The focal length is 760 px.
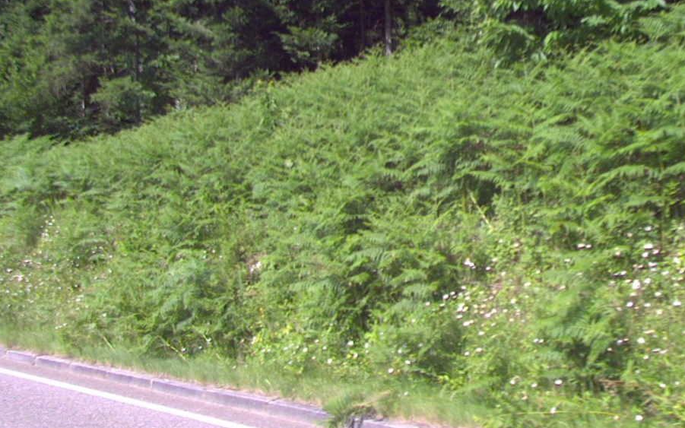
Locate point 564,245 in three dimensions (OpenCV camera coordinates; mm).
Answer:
(2110, 289, 7081)

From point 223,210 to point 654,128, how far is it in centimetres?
731

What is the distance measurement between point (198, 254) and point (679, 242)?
5612 mm

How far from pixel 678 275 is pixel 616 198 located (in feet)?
3.62

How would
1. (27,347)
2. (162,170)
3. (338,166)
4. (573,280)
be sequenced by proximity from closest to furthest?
(573,280), (338,166), (27,347), (162,170)

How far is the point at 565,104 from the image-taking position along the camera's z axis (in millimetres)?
8200

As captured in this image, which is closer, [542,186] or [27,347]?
[542,186]

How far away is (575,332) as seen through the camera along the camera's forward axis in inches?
216

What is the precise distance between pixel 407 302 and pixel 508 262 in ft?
3.69

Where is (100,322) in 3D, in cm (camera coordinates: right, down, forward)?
(-333, 147, 1063)

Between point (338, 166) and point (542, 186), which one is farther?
point (338, 166)

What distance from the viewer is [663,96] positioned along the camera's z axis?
689cm

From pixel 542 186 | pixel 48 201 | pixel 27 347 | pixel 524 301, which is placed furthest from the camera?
pixel 48 201

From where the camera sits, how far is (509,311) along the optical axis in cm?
668

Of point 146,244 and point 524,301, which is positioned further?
point 146,244

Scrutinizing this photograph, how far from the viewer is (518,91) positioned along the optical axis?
28.8 feet

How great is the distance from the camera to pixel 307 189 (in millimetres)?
10013

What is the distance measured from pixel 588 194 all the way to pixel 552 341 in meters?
1.33

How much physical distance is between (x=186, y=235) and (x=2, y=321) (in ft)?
12.2

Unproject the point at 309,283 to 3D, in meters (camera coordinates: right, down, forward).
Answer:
(-0.39, 0.83, 9.15)

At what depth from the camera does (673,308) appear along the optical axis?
18.8 feet

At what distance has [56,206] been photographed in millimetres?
14928

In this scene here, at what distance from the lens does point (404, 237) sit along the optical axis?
8659mm
